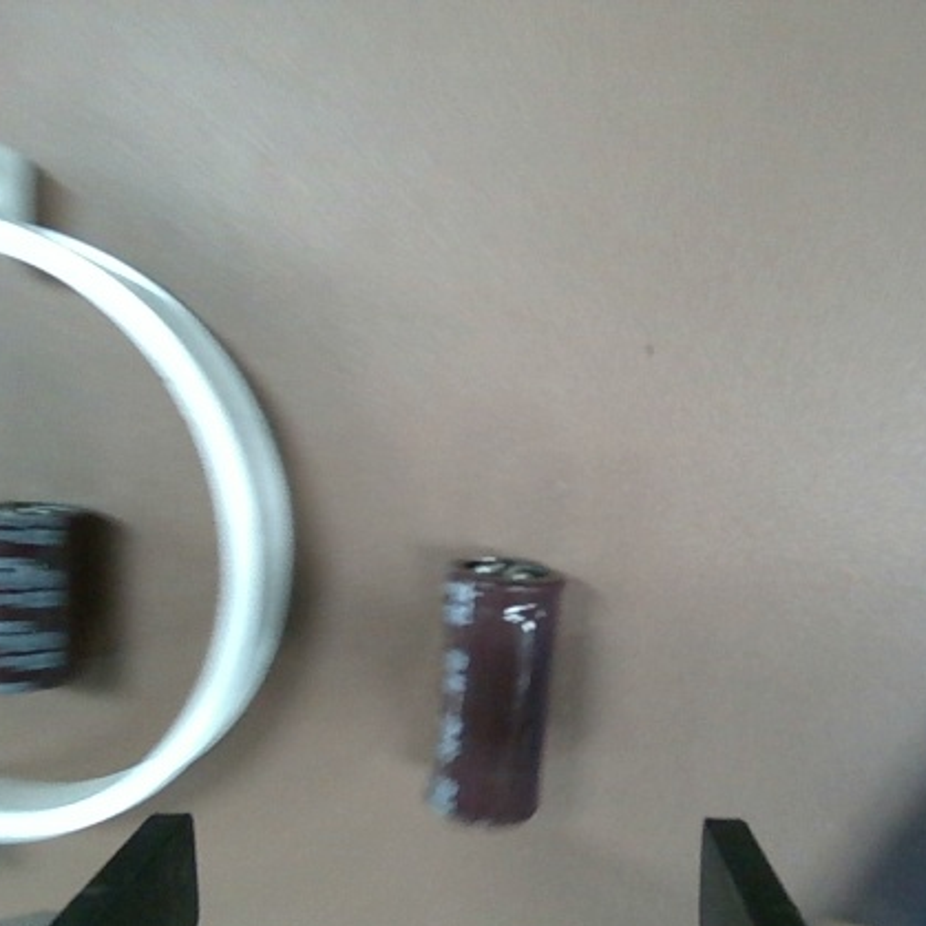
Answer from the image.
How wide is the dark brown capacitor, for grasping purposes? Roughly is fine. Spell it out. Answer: twenty-five millimetres
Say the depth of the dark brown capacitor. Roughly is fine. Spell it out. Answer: two hundred two millimetres
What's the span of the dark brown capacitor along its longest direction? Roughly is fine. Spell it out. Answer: sixty-six millimetres
